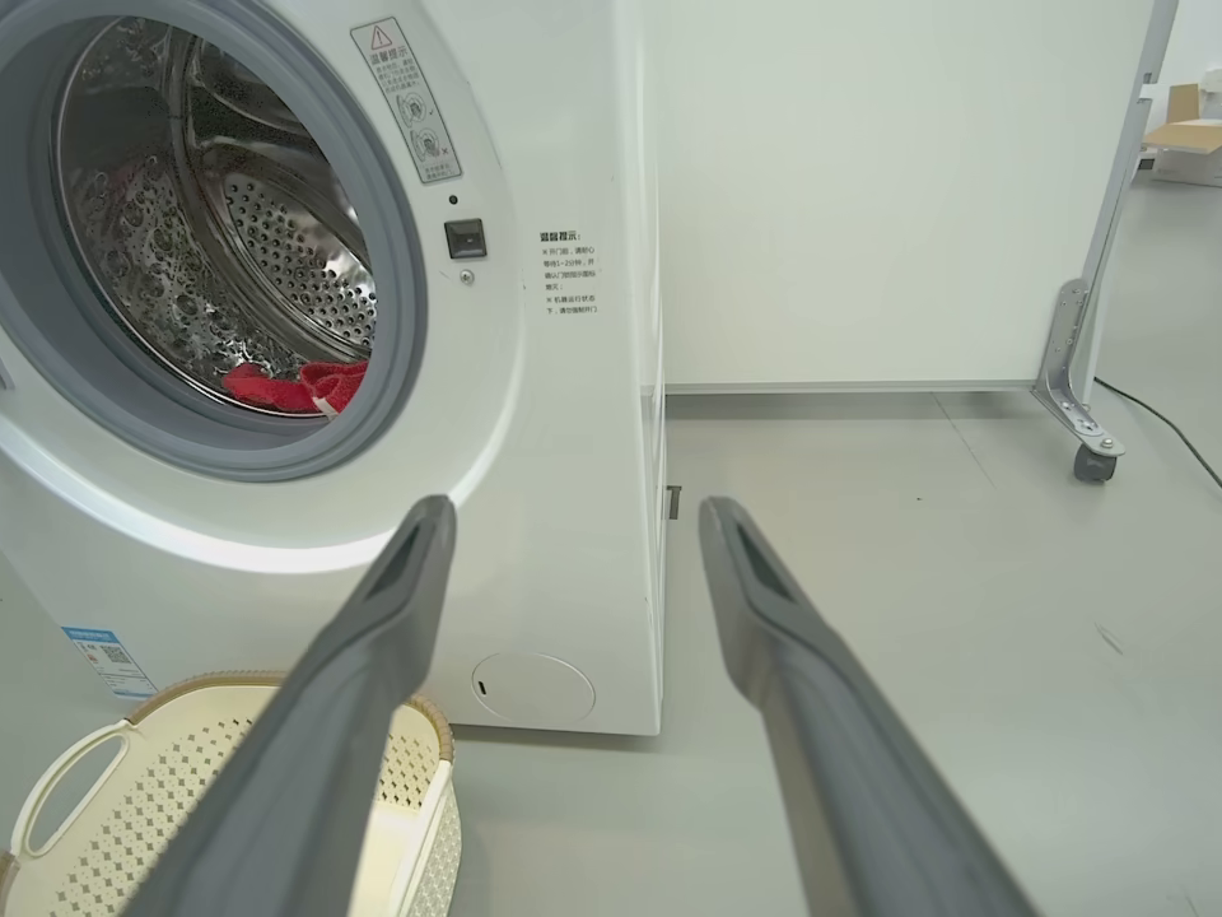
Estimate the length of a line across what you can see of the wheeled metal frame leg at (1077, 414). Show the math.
Actual size ≈ 23.5 cm
Opposite edges: (1055, 311), (1091, 480)
Size in the image = √((1091 - 1055)² + (480 - 311)²) = 173 px
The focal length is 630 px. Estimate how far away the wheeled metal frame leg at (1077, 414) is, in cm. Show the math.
Distance from the camera = focal length × actual size / size in the image = 630 × 23.5 / 173 = 85.6 cm
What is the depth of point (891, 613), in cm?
66.2
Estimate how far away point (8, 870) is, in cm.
36.8
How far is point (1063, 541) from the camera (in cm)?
72.2
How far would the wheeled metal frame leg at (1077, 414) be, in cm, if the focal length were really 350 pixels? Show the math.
Distance from the camera = focal length × actual size / size in the image = 350 × 23.5 / 173 = 47.5 cm
